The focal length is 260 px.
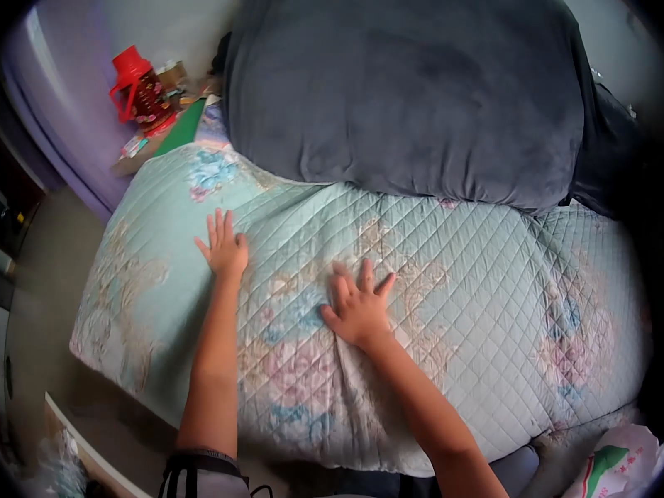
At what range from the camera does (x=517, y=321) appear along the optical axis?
374 mm

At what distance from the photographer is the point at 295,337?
39.7cm

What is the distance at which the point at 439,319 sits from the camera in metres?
0.391

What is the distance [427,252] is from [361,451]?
368 mm

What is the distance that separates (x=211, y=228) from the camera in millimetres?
500

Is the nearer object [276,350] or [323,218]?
[276,350]

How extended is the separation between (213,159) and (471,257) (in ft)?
1.860

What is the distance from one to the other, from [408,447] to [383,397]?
0.103 m

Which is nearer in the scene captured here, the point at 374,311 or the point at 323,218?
the point at 374,311

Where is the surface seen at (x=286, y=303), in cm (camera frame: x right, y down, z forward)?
(-7.8, 9.2, 42.7)

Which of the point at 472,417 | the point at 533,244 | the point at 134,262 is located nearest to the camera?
the point at 472,417

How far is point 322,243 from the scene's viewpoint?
1.573 ft

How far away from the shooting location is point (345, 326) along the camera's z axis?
1.242 ft

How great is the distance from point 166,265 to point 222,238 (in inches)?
5.36

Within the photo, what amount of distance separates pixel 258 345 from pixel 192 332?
15.0 cm

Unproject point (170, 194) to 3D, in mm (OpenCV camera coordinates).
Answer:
(-317, -110, 422)

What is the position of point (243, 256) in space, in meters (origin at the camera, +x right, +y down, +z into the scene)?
(-0.177, 0.014, 0.493)

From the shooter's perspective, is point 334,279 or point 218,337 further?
point 334,279

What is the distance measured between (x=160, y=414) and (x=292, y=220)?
472 mm

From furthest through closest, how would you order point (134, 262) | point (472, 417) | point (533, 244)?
point (533, 244) > point (134, 262) > point (472, 417)

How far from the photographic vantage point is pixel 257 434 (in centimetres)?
33.6

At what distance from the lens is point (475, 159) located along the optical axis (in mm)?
407

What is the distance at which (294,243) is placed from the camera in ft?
1.597
